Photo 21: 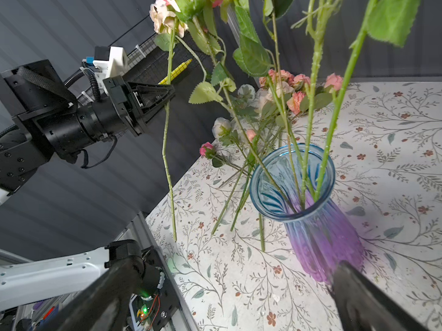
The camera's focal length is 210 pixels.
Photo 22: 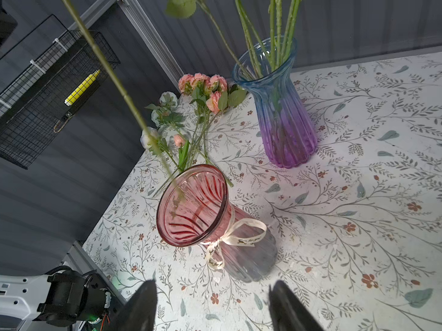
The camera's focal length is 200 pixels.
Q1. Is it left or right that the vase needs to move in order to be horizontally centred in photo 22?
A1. Left.

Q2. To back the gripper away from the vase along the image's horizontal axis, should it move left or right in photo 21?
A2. Left.

